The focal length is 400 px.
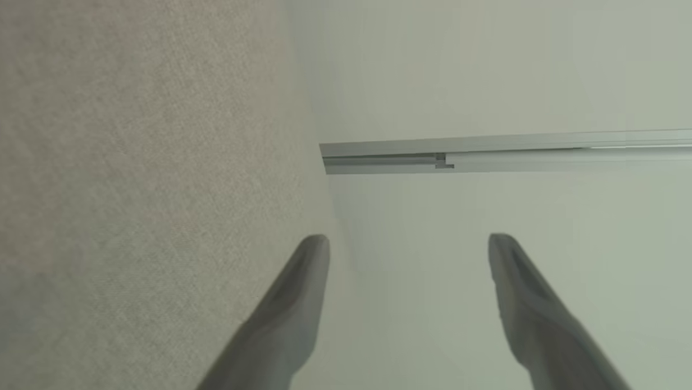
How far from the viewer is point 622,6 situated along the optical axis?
447 mm

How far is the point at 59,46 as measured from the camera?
0.477ft

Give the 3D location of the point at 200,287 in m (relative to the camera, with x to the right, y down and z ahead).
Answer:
(-0.071, 0.046, 0.212)

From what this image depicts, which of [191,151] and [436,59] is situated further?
[436,59]

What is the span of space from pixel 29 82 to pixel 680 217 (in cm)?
82.5

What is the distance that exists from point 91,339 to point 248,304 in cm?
10.1

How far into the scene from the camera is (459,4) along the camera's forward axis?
1.667 ft

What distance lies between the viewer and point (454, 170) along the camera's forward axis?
26.16 inches

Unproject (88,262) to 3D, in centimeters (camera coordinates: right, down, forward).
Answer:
(-9.0, 2.4, 15.7)

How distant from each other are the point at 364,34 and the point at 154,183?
1.487 ft

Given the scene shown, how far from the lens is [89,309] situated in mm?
158

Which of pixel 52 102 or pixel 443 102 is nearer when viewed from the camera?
pixel 52 102

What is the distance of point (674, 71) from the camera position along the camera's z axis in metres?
0.47

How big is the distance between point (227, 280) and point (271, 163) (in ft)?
0.30

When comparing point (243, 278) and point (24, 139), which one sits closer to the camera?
point (24, 139)

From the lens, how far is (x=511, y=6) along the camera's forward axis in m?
0.49

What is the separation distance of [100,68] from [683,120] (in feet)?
2.24

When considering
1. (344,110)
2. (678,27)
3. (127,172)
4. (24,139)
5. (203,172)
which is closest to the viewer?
(24,139)

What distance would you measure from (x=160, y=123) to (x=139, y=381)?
109mm

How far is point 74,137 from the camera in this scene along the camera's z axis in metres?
0.15

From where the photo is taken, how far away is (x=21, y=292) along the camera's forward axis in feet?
0.45

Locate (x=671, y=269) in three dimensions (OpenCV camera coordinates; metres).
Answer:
(0.618, 0.145, 0.671)

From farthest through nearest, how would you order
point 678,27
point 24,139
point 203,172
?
point 678,27 → point 203,172 → point 24,139
